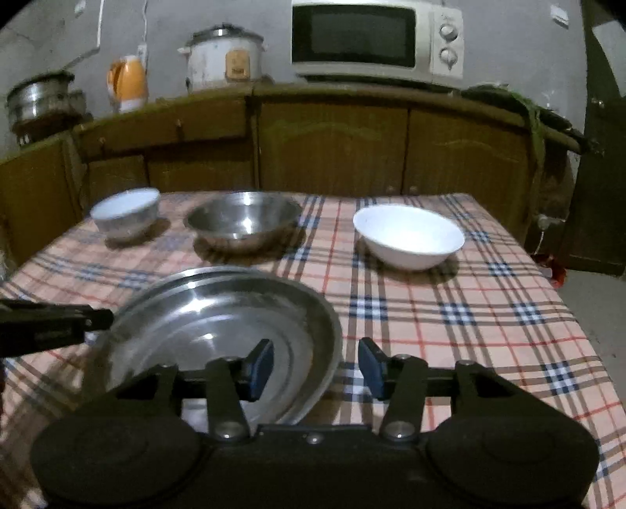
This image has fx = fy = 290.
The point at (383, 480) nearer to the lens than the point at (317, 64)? Yes.
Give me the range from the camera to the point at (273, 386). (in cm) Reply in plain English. Around 19.0 cm.
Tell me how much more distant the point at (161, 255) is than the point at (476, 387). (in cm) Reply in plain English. That's about 32.0 cm.
